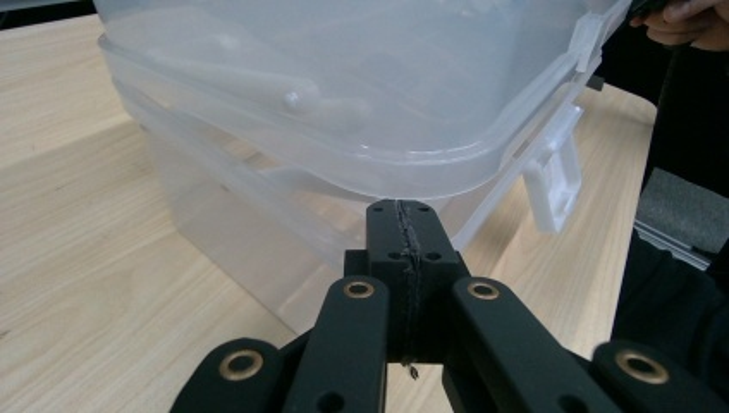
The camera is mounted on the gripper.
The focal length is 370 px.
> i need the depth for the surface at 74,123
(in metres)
0.297 metres
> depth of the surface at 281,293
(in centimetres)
19.7 centimetres
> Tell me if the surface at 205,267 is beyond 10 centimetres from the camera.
yes
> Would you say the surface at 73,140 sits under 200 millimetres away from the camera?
no
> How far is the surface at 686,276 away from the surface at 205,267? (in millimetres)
451 millimetres
